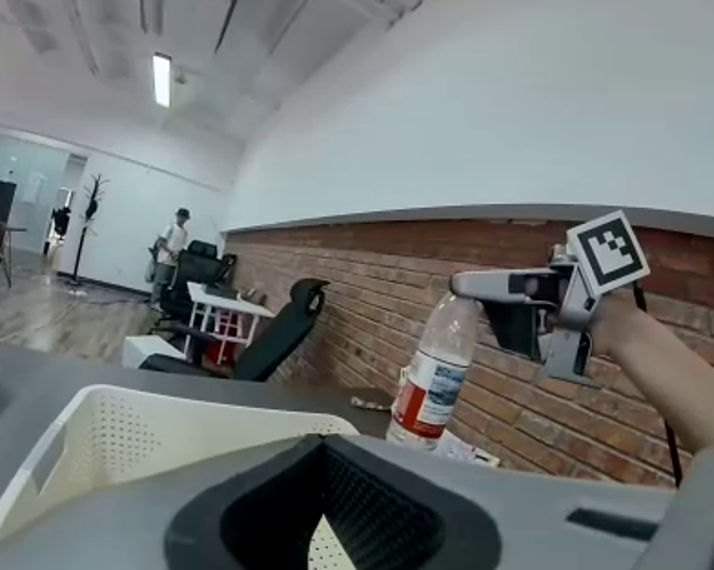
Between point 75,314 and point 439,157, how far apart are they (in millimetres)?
3608

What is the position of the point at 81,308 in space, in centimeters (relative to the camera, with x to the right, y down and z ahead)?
(-320.3, 24.1, 228.2)

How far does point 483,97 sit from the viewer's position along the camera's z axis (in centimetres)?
81.5

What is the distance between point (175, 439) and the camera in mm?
278

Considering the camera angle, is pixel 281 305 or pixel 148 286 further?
pixel 148 286

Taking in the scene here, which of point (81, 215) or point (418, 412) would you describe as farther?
point (81, 215)

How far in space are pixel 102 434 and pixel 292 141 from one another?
2.540 meters

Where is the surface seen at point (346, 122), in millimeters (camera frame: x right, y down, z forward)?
(-40, -973, 1534)

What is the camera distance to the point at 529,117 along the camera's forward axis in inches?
26.77

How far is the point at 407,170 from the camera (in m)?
1.035

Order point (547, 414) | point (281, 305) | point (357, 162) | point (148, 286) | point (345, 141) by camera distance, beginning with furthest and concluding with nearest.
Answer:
1. point (148, 286)
2. point (281, 305)
3. point (345, 141)
4. point (357, 162)
5. point (547, 414)

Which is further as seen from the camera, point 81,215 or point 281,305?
point 81,215

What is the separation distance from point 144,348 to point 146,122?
408.9cm

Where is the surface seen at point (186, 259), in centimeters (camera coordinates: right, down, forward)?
(-191.1, -31.1, 275.3)

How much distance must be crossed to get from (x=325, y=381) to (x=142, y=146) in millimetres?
4777

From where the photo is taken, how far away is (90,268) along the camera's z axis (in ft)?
10.426

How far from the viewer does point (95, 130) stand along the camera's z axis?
2914 millimetres

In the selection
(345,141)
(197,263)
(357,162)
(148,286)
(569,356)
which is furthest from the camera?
(148,286)

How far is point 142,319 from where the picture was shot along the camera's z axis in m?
2.770

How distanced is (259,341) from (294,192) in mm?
1111

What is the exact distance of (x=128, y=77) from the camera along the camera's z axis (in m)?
2.960

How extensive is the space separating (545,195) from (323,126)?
5.368ft

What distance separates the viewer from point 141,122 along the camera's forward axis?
3.334 m
